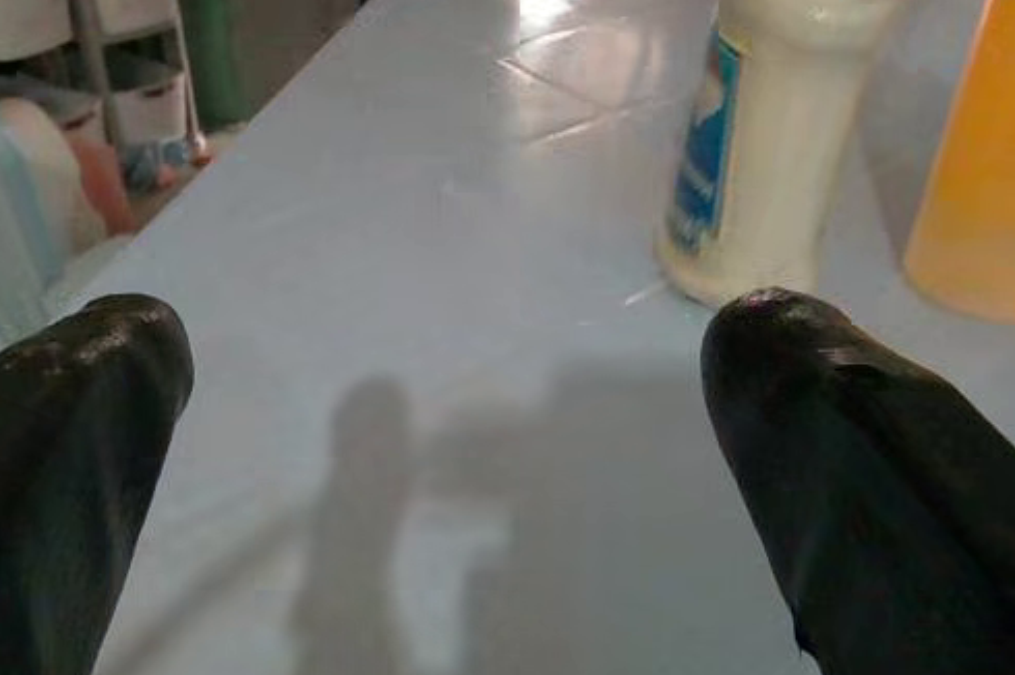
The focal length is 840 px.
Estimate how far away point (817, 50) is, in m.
0.217
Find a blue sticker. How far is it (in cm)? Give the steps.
Location: (699, 193)
Endpoints: (686, 249), (734, 49)
Apparent size = √((734 − 686)² + (249 − 49)²) = 206 px
Actual size ≈ 6.3 cm
Distance = focal length × actual size / apparent size = 840 × 6.3 / 206 = 25.7 cm
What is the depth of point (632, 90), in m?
0.444
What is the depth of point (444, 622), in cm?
17.6
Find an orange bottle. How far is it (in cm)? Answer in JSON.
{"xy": [978, 251], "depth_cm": 25.8}
